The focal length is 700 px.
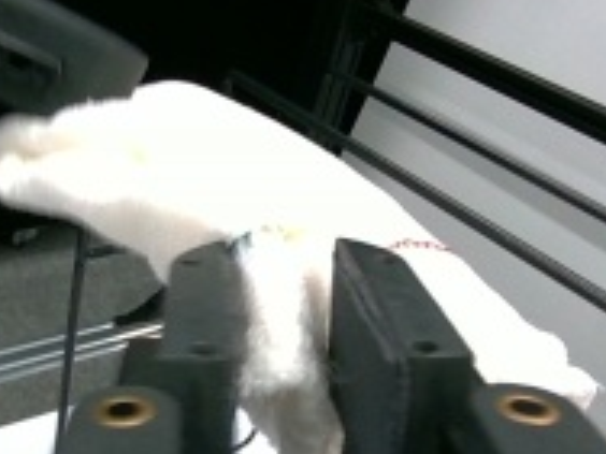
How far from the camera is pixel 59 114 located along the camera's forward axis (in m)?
0.162

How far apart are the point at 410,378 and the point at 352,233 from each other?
57 millimetres

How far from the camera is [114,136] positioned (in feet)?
0.528

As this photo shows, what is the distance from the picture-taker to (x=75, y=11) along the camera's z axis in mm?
1200

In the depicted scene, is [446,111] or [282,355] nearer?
[282,355]

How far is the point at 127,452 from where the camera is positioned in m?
0.060

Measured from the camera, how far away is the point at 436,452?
79mm

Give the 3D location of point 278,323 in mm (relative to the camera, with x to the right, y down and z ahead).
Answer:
(-4, 14, 102)

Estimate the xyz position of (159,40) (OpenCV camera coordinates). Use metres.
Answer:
(-0.279, -0.359, 1.337)

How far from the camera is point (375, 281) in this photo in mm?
95

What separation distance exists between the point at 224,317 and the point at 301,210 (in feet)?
0.164

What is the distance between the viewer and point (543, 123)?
4.645ft

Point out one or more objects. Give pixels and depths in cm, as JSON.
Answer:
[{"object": "white towel", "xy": [185, 159], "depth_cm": 15.1}]

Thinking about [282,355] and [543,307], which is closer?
[282,355]

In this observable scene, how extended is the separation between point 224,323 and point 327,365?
2.3 cm

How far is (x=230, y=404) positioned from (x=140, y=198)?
2.94 inches

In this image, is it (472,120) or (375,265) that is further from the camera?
(472,120)

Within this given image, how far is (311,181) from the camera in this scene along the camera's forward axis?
0.146m
